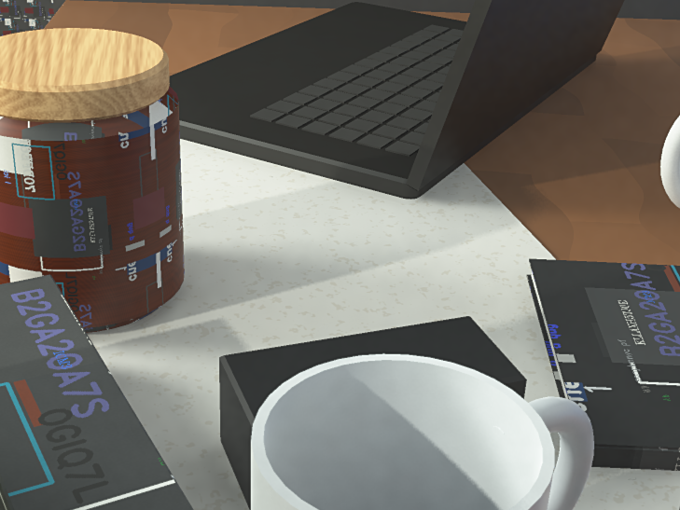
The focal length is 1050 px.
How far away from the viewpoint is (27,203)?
415 mm

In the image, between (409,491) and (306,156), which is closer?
(409,491)

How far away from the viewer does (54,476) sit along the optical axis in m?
0.305

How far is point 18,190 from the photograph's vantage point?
414 mm

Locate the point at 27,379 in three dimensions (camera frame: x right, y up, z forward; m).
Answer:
(-0.103, -0.041, 0.348)

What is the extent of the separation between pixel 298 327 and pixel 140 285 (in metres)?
0.070

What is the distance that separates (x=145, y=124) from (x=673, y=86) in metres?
0.501

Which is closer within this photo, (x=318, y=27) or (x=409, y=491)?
(x=409, y=491)

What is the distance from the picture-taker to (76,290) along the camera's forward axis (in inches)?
17.05

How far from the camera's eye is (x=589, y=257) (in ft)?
1.757

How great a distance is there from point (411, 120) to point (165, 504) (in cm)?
40.5

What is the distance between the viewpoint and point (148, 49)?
443 millimetres

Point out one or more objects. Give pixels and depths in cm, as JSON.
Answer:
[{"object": "jar", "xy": [79, 170], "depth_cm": 41.0}, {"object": "laptop", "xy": [389, 81], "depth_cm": 72.8}, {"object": "mug", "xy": [412, 456], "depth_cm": 30.8}]

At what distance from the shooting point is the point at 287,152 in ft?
2.006

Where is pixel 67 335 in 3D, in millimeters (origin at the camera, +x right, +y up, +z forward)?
(-96, -28, 372)

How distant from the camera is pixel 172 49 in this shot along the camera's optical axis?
0.821 meters

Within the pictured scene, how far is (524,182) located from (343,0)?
0.393m
